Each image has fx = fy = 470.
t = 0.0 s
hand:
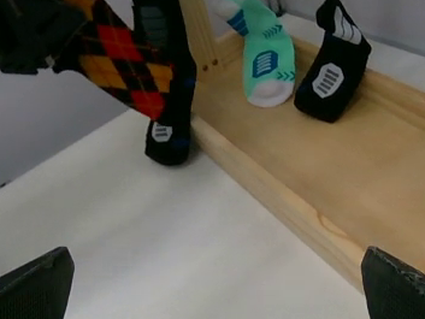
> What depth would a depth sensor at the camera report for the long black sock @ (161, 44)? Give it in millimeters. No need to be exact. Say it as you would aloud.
five hundred eighty millimetres
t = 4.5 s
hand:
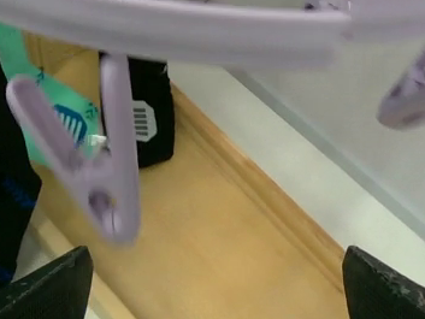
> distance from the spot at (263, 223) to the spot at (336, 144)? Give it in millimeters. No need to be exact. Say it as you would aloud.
one hundred eighty-one millimetres
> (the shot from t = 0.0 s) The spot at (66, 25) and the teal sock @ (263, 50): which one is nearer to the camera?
the spot at (66, 25)
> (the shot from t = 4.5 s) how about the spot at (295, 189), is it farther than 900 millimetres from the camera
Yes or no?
no
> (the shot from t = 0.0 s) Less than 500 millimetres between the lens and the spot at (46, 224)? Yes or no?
no
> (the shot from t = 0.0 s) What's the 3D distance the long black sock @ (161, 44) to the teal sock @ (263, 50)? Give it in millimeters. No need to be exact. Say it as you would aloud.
two hundred one millimetres
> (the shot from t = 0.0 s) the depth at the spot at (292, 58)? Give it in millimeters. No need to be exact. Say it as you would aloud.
seven hundred seven millimetres
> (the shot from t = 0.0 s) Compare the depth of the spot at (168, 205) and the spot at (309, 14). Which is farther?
the spot at (309, 14)
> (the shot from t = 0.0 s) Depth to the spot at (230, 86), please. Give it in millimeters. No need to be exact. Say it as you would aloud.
eight hundred two millimetres
